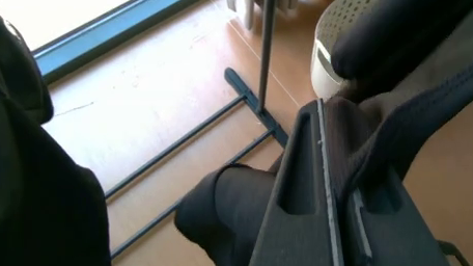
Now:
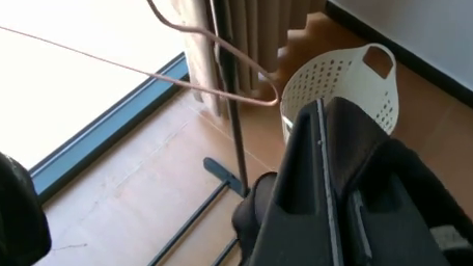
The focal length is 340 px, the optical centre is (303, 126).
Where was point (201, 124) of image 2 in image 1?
[229, 32]
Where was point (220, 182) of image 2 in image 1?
[237, 95]
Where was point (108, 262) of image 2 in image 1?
[117, 146]
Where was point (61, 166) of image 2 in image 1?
[84, 44]
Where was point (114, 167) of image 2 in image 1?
[136, 57]
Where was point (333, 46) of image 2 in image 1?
out of view
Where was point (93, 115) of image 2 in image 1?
out of view
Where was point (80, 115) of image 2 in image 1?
out of view
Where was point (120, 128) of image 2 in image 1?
[147, 18]
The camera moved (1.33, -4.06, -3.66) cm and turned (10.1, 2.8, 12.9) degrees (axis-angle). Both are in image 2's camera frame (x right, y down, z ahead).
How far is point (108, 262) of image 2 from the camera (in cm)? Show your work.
Same point in image 1: (117, 146)
Lens distortion: small
With the camera's turn undone = (117, 146) rotated by (-10.1, -2.8, -12.9) degrees = (104, 255)
Disparity in y = 255 - 262 = -7 px, too small to triangulate
Depth by eye ~ 108.4 cm
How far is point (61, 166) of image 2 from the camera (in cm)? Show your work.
Same point in image 1: (84, 44)
Lens distortion: small
With the camera's turn undone = (84, 44) rotated by (-10.1, -2.8, -12.9) degrees = (57, 157)
Disparity in y = 157 - 166 = -9 px, too small to triangulate
Depth by eye ~ 117.6 cm
